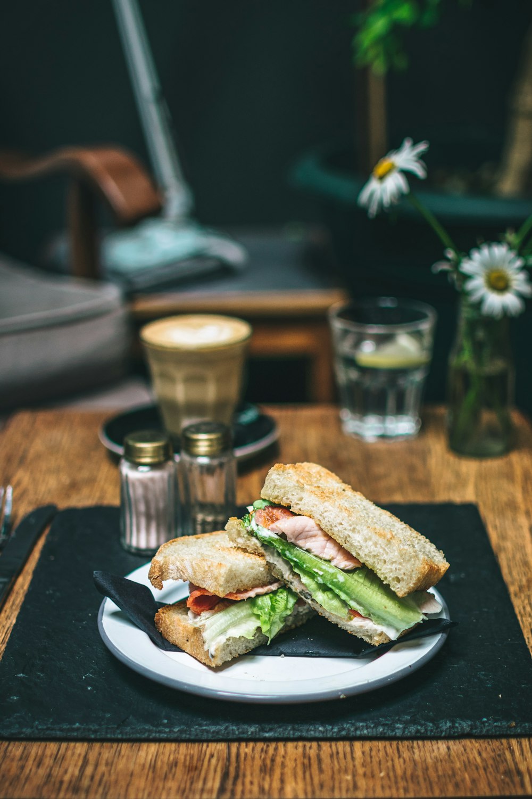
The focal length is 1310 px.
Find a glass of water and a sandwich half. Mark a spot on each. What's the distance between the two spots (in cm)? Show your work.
Glass of water: at (382, 364), depth ~ 104.0 cm
Sandwich half: at (342, 553), depth ~ 72.0 cm
Offset across the image ~ 12.3 cm
Depth offset = 104.0 - 72.0 = 32.0 cm
Total distance = sqrt(offset across the image**2 + depth offset**2) = sqrt(12.3**2 + 32.0**2) = 34.3 cm
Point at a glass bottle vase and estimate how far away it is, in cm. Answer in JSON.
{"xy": [481, 386], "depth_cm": 99.2}
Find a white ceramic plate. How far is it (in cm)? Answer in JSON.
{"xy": [256, 666], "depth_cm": 69.0}
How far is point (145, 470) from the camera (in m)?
0.85
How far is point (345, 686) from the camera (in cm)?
65.5
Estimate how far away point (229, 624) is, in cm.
69.7
